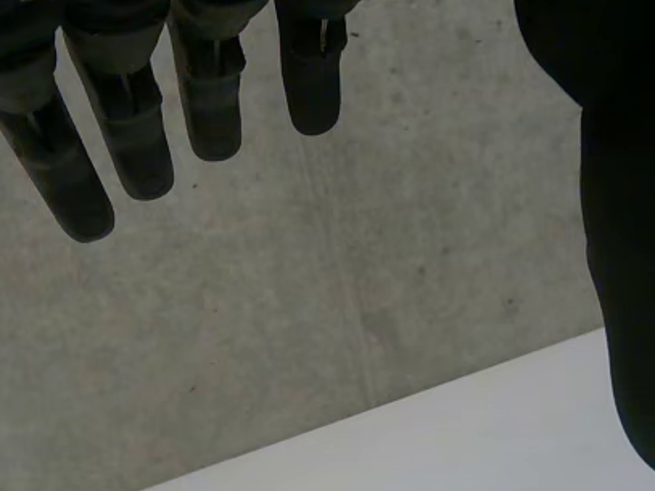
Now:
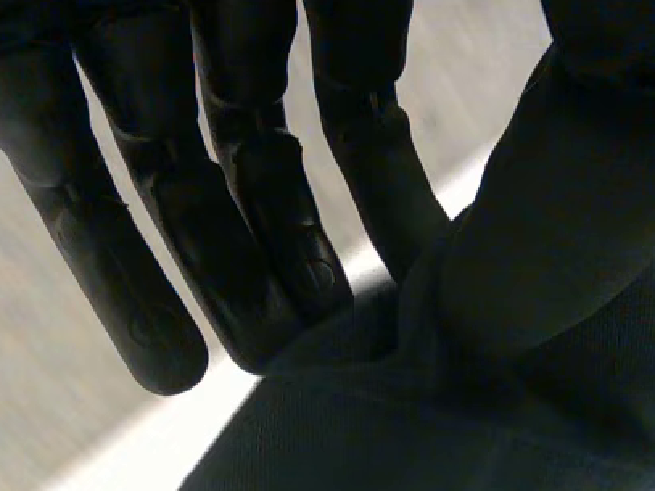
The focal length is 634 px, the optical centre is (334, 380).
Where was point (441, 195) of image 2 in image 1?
[497, 372]
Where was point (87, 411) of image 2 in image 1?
[128, 458]
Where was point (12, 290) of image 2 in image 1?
[106, 338]
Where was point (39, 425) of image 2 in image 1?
[83, 457]
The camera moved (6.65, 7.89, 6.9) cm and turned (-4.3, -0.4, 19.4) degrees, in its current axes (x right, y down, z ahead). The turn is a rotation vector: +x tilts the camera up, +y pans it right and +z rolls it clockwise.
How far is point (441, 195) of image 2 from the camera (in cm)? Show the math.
Same point in image 1: (497, 372)
Lens distortion: small
With the camera's turn undone = (497, 372) rotated by (4.3, 0.4, -19.4) degrees = (483, 270)
Shift in y = 270 - 195 = 75 px
Pixels from centre = 270 - 380 = -110 px
Depth = (focal length * move down - pixels from centre * move ahead) / shift = (634 * 7.89 - (-110) * 6.9) / 75 = (5002.26 - (-759)) / 75 = 5761.26 / 75 = 76.8 cm
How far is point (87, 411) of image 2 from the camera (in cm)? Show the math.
Same point in image 1: (128, 458)
Lens distortion: small
With the camera's turn undone = (128, 458) rotated by (4.3, 0.4, -19.4) degrees = (164, 473)
Shift in x = 164 - 87 = 77 px
Pixels from centre = 164 - 334 = -170 px
Depth = (focal length * move right - pixels from centre * move ahead) / shift = (634 * 6.65 - (-170) * 6.9) / 77 = (4216.1 - (-1173)) / 77 = 5389.1 / 77 = 70.0 cm
